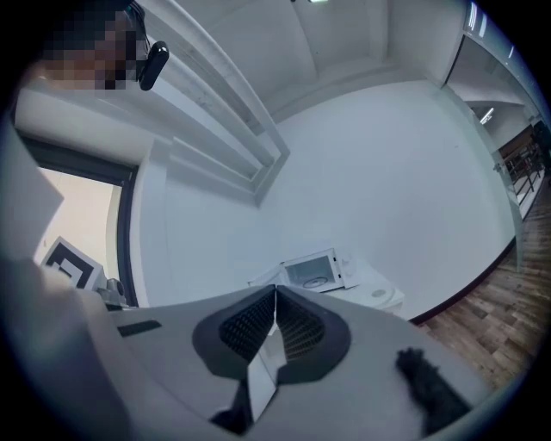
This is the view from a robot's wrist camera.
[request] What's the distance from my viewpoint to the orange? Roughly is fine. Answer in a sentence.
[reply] This photo doesn't show any orange.
